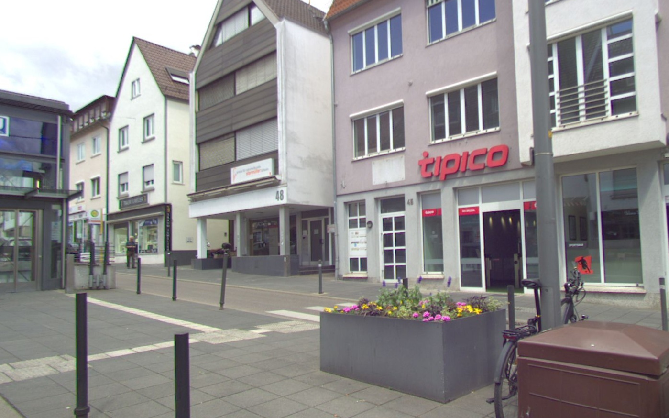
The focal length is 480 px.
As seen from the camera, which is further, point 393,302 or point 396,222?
point 396,222

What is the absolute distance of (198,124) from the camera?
24.8 meters

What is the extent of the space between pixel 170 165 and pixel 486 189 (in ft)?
64.6

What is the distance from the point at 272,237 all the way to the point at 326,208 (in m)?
4.41

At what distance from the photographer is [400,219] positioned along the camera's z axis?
17728 mm

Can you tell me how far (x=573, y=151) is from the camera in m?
10.5

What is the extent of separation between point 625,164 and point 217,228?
23296mm

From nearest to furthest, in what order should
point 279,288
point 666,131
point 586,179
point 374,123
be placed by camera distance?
1. point 666,131
2. point 586,179
3. point 279,288
4. point 374,123

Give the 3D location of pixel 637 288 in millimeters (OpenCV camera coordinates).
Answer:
(6825, 1726, 10169)

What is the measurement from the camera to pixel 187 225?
1100 inches

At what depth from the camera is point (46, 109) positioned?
1359 cm

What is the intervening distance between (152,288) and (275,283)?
388 cm

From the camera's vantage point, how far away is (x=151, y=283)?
58.9 ft

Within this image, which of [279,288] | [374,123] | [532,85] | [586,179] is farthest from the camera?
[374,123]

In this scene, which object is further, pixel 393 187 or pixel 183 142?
pixel 183 142

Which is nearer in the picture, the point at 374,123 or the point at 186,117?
the point at 374,123

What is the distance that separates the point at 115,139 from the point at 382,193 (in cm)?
2314

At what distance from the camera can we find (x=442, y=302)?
37.1ft

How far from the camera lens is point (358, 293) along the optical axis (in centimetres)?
1361

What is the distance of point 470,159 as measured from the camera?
1323 centimetres

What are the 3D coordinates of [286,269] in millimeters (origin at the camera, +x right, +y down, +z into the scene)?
(-1879, 2348, 19060)

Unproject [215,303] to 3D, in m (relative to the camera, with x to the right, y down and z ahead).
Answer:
(-2.88, 2.24, 11.88)

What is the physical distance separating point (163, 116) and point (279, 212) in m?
10.3
